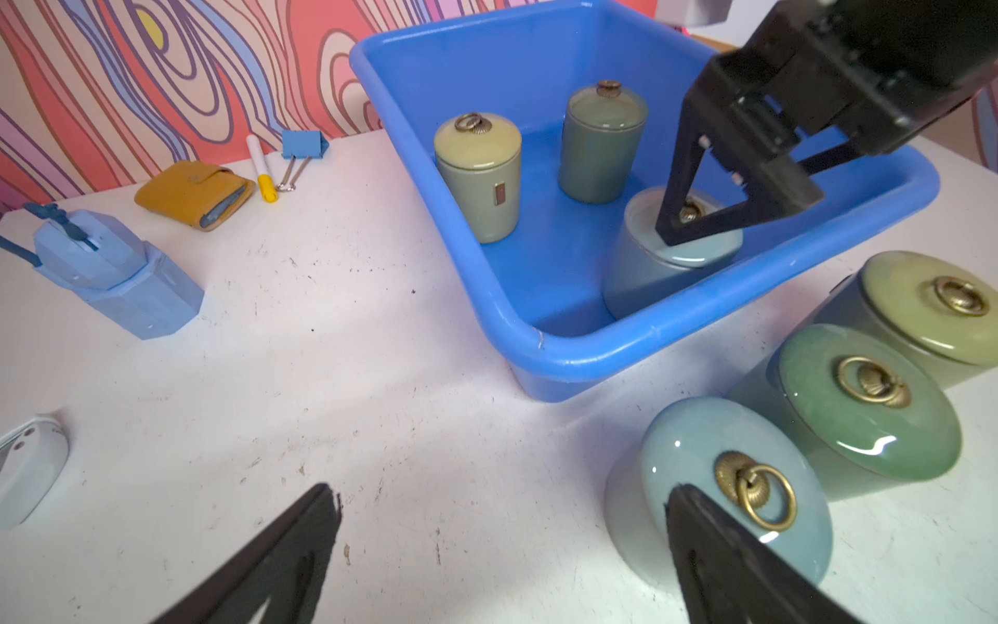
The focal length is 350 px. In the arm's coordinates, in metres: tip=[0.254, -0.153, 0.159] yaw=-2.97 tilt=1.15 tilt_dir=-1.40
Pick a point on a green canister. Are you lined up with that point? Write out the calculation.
Green canister: at (602, 142)
Spot straight below the gripper: (503, 561)
Offset right in the image ~ 0.101 m
Offset up in the image ~ 0.308 m
Image right, in the arm's axes = (cos(yaw), sin(yaw)) = (cos(-2.97), sin(-2.97)) = (-0.985, -0.171)
Image up, in the arm's axes = (-sin(yaw), cos(yaw)) = (0.171, -0.985)
Move = offset right * image right + offset up * image up = 0.101 * (-0.985, -0.171) + 0.308 * (0.171, -0.985) = (-0.047, -0.321) m
Goal = tip + move = (0.254, -0.153) + (-0.047, -0.321) = (0.207, -0.474) m
Length of the move = sqrt((-0.047)**2 + (-0.321)**2) = 0.324 m
Lined up (within 0.02 m)? 0.324 >= 0.02, so no
